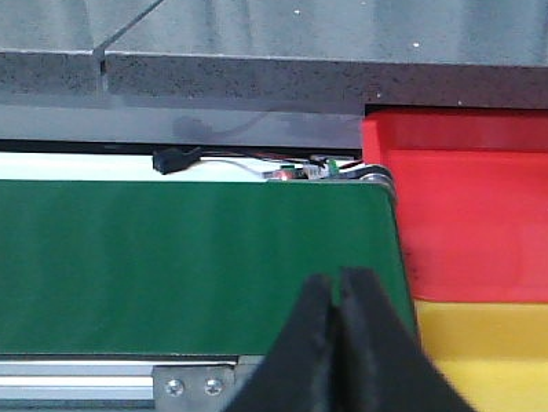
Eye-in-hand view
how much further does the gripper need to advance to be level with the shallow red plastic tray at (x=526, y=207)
Close to 0.374 meters.
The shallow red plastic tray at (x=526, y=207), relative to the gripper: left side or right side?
Easy: right.
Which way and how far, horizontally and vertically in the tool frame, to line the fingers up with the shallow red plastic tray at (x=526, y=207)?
Move 0.144 meters to the right and 0.161 meters down.
